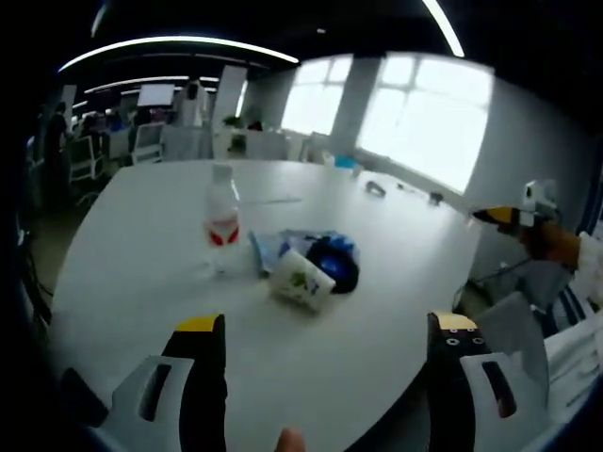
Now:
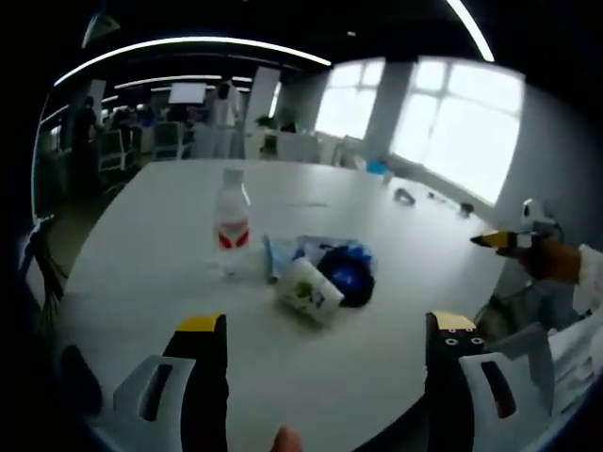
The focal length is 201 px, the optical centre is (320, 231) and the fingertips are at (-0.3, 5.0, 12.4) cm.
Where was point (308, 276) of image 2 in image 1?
[300, 266]
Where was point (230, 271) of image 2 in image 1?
[220, 269]
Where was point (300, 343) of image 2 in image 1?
[296, 331]
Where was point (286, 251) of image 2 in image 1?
[272, 246]
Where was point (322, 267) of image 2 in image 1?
[311, 258]
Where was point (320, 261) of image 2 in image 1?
[308, 252]
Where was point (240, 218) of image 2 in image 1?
[231, 215]
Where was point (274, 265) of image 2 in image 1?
[263, 260]
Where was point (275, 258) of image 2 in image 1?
[263, 253]
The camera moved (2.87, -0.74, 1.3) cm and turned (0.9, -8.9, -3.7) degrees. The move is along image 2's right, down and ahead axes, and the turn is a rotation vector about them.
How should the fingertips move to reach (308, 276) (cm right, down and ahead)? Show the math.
In image 1: (300, 266)
Lens distortion: small
With the camera's turn undone = (300, 266) rotated by (-0.9, 8.9, 3.7) degrees = (329, 269)
Parallax in x = 329 - 308 = 21 px
Pixels from centre = 329 - 320 = 9 px
Depth = (focal length * move right - pixels from centre * move ahead) / parallax = (201 * 2.87 - 9 * 1.3) / 21 = (576.87 - 11.7) / 21 = 565.17 / 21 = 26.9 cm
Right of the camera: about -1.7 cm
Down from the camera: about 6.2 cm
From the fingertips = (right, down, depth) - fingertips = (-1.7, 6.2, 26.9) - (-0.3, 5.0, 12.4) = (-1.4, 1.2, 14.5) cm
Between the fingers? no
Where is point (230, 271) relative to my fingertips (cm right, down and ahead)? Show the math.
In image 1: (220, 269)
Lens distortion: too large to triangulate
Depth by eye: about 30.2 cm
Right of the camera: about -14.9 cm
Down from the camera: about 6.6 cm
From the fingertips = (right, down, depth) - fingertips = (-14.9, 6.6, 30.2) - (-0.3, 5.0, 12.4) = (-14.6, 1.6, 17.8) cm
Between the fingers? no
